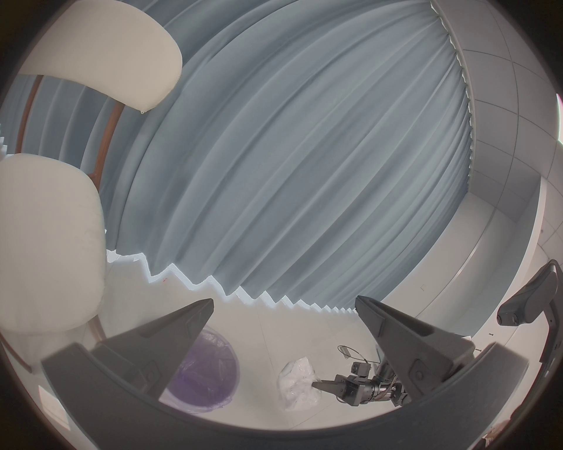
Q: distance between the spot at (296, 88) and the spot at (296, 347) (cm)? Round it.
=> About 130 cm.
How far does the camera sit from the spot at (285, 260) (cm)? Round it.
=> The spot at (285, 260) sits about 78 cm away.
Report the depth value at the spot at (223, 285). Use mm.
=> Approximately 768 mm.
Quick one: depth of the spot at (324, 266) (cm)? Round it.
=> Roughly 99 cm from the viewpoint.
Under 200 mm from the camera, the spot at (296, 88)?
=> No.
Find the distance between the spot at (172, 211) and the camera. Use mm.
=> I'd estimate 452 mm.
